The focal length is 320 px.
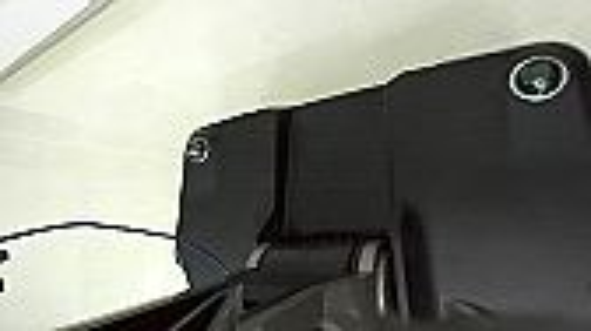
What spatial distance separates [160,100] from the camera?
111.8 centimetres

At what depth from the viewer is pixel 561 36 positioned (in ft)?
1.967

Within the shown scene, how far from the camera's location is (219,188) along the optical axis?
58.7 centimetres

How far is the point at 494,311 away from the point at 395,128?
246mm

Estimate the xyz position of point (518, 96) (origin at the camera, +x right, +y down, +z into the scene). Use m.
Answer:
(0.267, -0.082, 0.378)

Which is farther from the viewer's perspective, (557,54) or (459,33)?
(459,33)

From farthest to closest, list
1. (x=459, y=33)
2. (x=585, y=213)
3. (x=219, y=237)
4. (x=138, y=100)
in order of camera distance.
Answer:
(x=138, y=100) > (x=459, y=33) > (x=219, y=237) > (x=585, y=213)

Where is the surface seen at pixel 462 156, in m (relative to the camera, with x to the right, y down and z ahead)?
(0.209, -0.011, 0.397)

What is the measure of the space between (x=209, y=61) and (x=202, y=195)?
0.583 m

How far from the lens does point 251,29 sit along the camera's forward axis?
0.955 m

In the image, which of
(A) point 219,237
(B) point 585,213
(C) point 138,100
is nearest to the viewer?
(B) point 585,213

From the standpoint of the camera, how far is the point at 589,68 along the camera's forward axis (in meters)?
0.354

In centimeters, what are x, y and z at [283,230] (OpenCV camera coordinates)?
(-1.9, 10.7, 52.3)

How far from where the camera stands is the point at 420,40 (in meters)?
0.725

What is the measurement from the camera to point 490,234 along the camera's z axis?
37.6 cm

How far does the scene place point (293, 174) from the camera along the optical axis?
556 mm

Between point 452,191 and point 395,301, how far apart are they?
0.149 metres

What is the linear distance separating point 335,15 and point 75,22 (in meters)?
1.196

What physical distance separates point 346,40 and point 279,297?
710 millimetres

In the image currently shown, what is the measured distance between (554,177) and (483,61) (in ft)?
0.530

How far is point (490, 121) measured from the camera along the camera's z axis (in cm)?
39.1

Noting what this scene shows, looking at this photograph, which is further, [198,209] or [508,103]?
[198,209]
